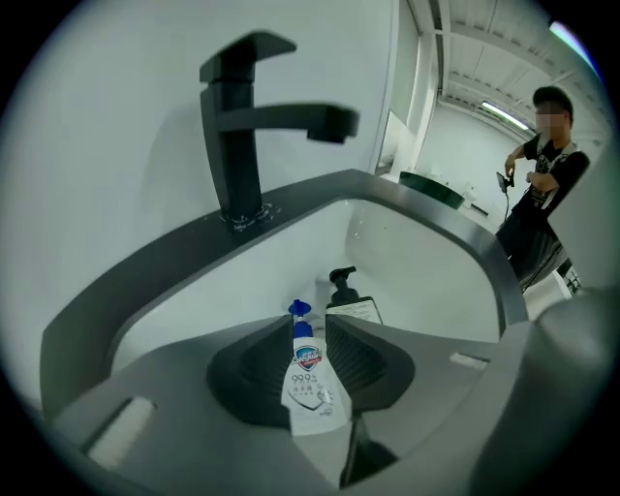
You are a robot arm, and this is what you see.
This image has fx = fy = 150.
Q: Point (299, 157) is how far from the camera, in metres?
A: It's about 0.255 m away.
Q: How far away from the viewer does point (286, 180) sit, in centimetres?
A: Point (286, 180) sits about 25.8 cm away.
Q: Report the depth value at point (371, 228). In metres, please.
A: About 0.275 m.
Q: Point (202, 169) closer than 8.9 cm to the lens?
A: no
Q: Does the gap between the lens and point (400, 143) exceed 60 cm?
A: yes
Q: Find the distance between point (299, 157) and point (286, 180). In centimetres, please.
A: That's roughly 5.4 cm.
